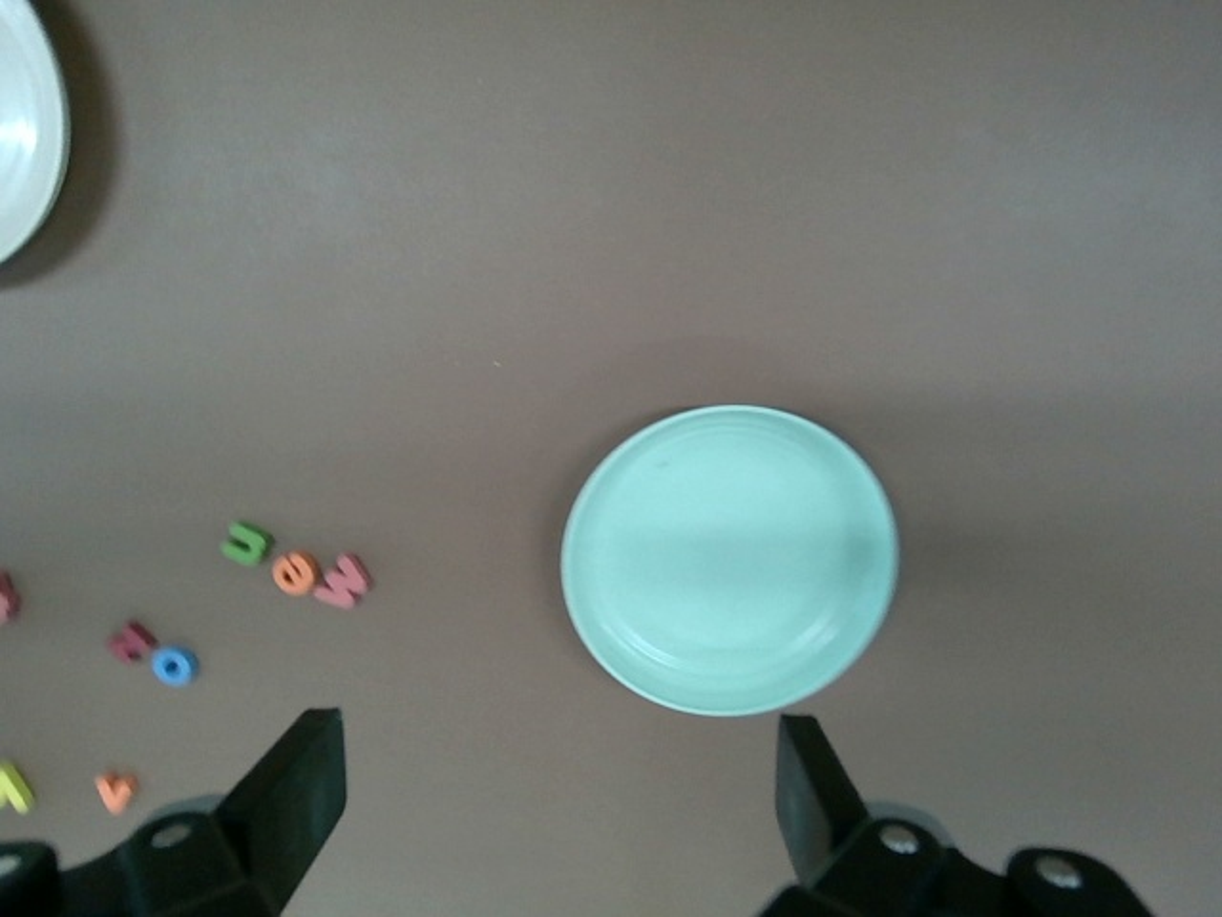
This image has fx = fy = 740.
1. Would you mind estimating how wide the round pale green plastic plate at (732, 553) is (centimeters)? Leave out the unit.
19.9
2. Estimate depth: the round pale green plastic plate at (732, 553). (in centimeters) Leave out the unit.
46.1
